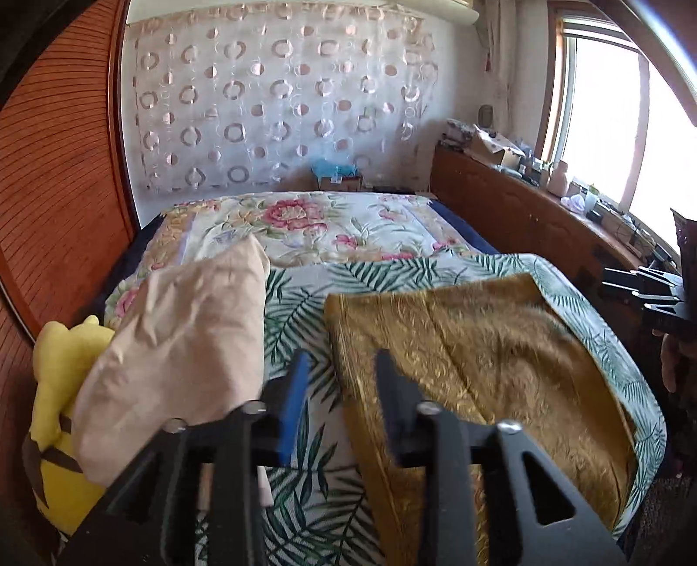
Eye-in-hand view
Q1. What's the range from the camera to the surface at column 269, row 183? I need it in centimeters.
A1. It's roughly 178.1 cm from the lens.

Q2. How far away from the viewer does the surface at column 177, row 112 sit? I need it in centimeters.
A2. Estimated at 122.4 cm.

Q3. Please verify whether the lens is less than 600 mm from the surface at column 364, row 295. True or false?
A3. true

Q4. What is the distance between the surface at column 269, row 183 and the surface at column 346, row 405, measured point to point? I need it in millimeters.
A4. Straight line: 1895 mm.

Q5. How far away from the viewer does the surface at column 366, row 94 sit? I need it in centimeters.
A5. I'd estimate 151.6 cm.

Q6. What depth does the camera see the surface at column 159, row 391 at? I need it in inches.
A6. The surface at column 159, row 391 sits about 5.9 in away.

